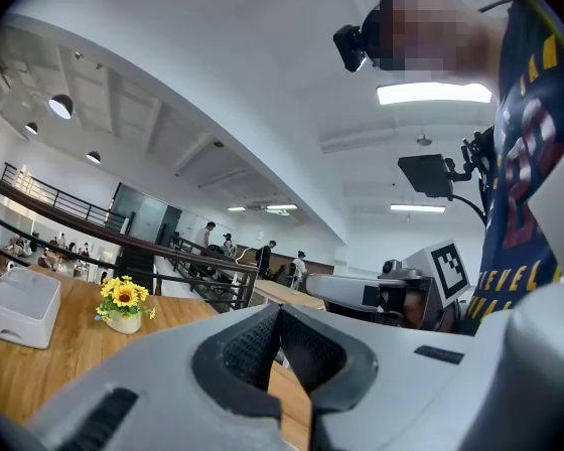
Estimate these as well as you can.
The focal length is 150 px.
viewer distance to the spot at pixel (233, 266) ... 1471 mm
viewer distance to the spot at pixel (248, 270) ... 1613 mm
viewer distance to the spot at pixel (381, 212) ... 4079 mm
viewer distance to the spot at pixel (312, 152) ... 2585 mm
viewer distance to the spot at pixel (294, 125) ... 2132 mm
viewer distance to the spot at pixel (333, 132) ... 2487 mm
